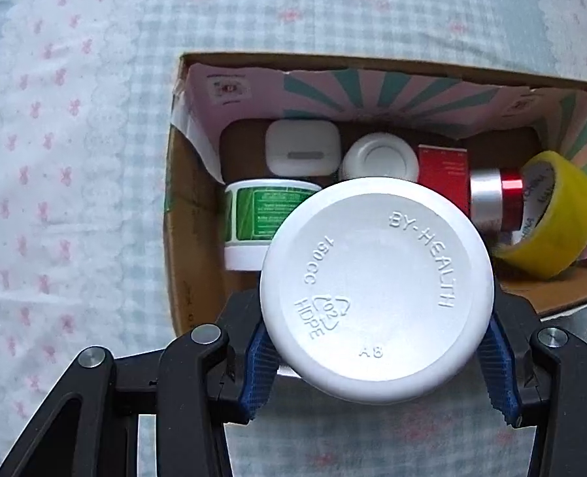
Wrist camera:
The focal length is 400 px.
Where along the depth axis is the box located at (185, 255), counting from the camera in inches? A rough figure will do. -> 9
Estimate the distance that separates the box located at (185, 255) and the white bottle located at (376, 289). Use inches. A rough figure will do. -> 7
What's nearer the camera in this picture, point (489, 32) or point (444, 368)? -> point (444, 368)
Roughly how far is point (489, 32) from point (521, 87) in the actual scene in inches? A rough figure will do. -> 5
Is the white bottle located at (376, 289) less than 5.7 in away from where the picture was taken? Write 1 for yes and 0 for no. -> 1
